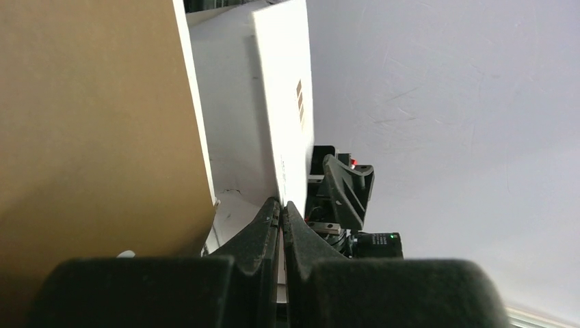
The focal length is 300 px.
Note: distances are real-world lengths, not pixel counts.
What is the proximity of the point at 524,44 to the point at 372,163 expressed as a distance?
28.2 cm

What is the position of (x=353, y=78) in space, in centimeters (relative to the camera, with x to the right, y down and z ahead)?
(11.0, -14.2, 47.3)

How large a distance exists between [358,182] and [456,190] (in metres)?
0.349

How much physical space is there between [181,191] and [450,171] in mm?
547

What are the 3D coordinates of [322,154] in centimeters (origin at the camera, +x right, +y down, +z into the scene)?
(5.3, -1.7, 41.3)

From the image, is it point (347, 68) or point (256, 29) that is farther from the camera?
point (347, 68)

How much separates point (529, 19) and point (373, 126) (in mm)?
244

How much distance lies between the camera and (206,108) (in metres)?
0.129

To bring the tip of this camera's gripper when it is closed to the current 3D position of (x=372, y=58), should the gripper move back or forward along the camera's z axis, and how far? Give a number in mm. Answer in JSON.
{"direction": "forward", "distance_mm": 298}

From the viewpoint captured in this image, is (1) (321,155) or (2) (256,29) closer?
(2) (256,29)

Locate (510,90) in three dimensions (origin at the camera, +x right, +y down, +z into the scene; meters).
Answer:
(0.332, -0.112, 0.428)

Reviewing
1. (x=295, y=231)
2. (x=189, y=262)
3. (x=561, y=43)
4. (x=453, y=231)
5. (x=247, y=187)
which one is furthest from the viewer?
(x=453, y=231)

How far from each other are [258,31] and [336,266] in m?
0.103

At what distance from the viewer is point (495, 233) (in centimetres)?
59.8

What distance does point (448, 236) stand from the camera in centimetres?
63.7

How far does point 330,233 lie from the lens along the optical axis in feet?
0.997

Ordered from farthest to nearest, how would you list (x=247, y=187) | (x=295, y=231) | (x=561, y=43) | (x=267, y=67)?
(x=561, y=43) → (x=247, y=187) → (x=267, y=67) → (x=295, y=231)

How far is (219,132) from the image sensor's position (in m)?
0.133

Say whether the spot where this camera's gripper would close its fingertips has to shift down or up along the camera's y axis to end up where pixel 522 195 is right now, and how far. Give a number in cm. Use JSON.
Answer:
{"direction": "down", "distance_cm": 3.3}

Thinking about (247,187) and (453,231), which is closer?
(247,187)

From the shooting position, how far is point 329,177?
25.3cm

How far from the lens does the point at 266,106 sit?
12.5 cm

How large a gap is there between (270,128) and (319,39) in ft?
1.212

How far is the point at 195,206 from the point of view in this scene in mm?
115

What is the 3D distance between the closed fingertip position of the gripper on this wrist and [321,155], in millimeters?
270

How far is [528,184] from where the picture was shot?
0.511m

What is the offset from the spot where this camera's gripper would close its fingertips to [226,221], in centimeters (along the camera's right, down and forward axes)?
(-2.8, 1.1, 0.4)
